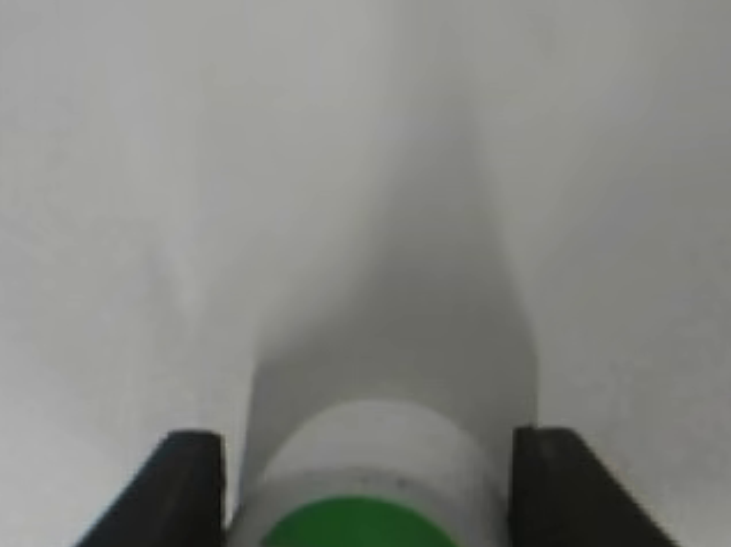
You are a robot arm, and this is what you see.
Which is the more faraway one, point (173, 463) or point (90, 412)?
Point (90, 412)

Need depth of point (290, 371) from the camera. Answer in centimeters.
Roughly 12.6 cm

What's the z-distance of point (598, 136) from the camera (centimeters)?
Roughly 11.5 cm

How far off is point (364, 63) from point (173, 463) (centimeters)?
Roughly 4.4 cm

